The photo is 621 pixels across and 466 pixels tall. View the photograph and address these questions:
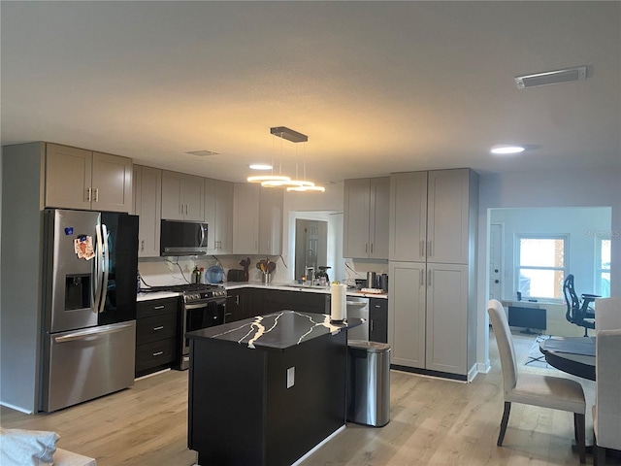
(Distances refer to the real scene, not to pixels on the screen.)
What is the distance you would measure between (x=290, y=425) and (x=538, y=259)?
21.6 feet

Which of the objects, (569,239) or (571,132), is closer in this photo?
(571,132)

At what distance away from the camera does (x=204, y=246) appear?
6.07 metres

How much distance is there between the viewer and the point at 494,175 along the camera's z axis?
537 cm

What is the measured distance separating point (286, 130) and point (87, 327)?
260 centimetres

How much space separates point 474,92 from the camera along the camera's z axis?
2.43 m

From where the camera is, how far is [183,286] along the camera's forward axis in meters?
5.82

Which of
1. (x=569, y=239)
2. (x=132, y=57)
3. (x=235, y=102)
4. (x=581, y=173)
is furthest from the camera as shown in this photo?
(x=569, y=239)

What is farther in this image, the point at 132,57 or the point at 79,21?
the point at 132,57

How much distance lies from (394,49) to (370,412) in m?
2.94

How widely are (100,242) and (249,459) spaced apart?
8.05 ft

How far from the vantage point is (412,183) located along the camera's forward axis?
529 cm

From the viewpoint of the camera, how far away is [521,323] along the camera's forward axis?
7.81m

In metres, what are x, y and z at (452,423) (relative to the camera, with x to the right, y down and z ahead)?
(1.21, 1.62, 3.88)

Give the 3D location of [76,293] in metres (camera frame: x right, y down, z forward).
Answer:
(-2.09, 0.54, 4.09)

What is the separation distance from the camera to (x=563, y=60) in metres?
1.99

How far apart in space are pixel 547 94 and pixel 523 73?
414 mm

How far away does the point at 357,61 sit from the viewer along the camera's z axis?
2.04 meters

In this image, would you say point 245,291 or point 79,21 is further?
point 245,291

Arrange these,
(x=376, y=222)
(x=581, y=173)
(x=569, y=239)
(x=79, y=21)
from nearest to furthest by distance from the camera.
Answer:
(x=79, y=21)
(x=581, y=173)
(x=376, y=222)
(x=569, y=239)

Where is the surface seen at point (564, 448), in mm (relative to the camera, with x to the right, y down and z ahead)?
(1915, 1622, 3459)

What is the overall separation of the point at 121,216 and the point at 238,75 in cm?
272

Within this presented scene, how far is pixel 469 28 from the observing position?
1702 millimetres
